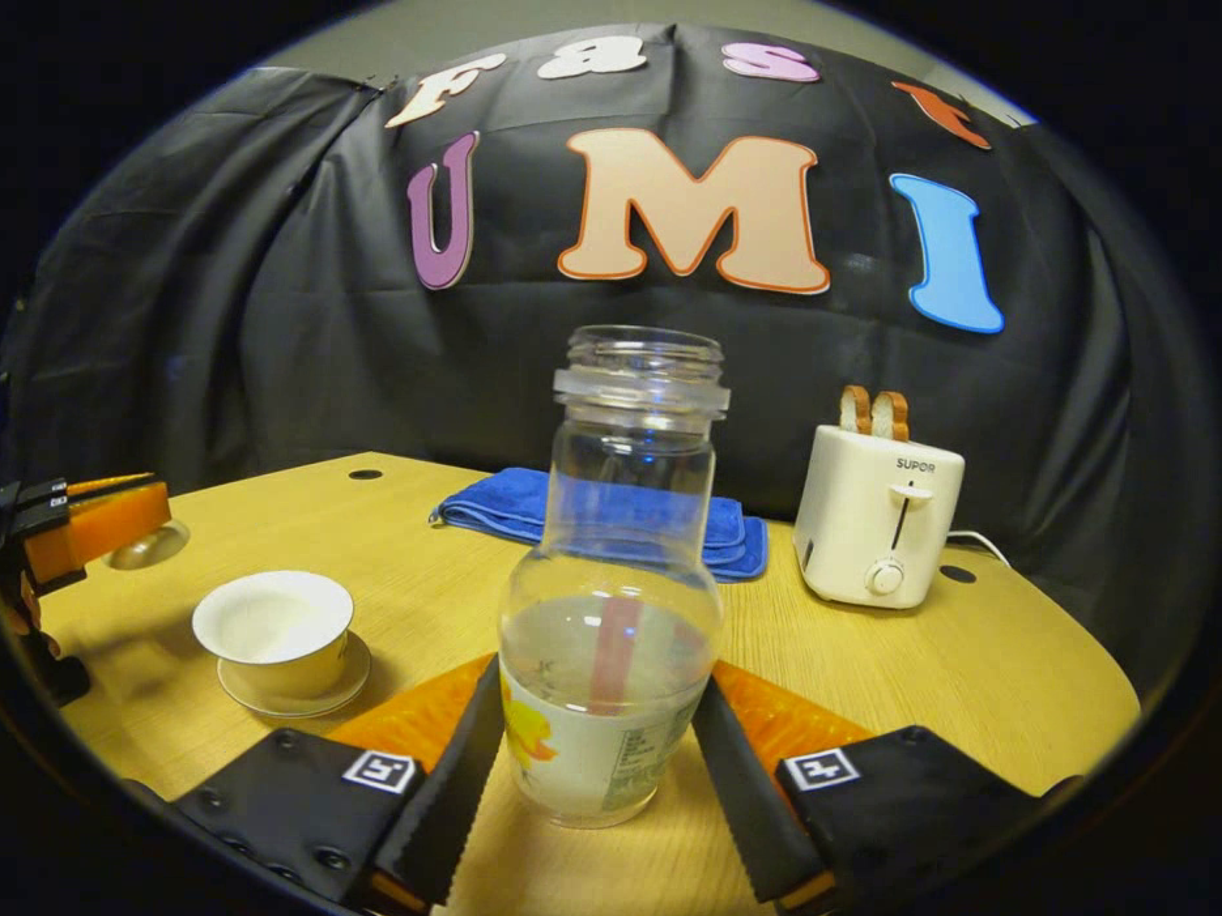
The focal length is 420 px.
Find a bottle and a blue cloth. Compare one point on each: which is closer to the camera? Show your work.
Bottle: pixel (611, 592), depth ~ 9.3 cm
Blue cloth: pixel (494, 507), depth ~ 44.3 cm
Compare the depths: 9.3 < 44.3
Closer to the camera: bottle
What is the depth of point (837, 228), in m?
0.397
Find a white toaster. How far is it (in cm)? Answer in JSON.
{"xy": [878, 498], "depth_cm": 28.2}
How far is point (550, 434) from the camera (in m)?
0.623
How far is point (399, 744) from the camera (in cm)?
7.5
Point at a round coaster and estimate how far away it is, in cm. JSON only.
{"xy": [337, 690], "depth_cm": 14.9}
